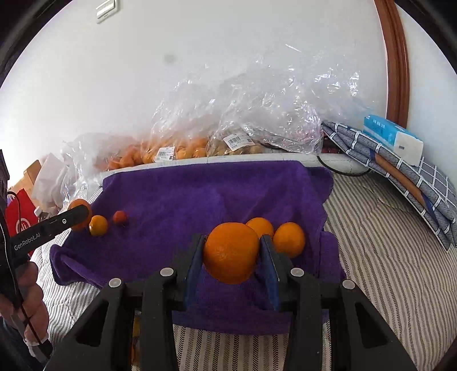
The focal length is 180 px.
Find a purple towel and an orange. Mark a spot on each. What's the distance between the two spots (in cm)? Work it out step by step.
Purple towel: pixel (172, 204), depth ≈ 24.8 cm
Orange: pixel (230, 251), depth ≈ 10.1 cm
Difference in the image plane ≈ 8.9 cm
Depth difference = 24.8 - 10.1 = 14.7 cm
Distance = √(difference in the image plane² + depth difference²) = √(8.9² + 14.7²) = 17.2 cm
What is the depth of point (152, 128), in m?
0.387
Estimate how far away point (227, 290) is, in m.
0.143
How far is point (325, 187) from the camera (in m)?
0.226
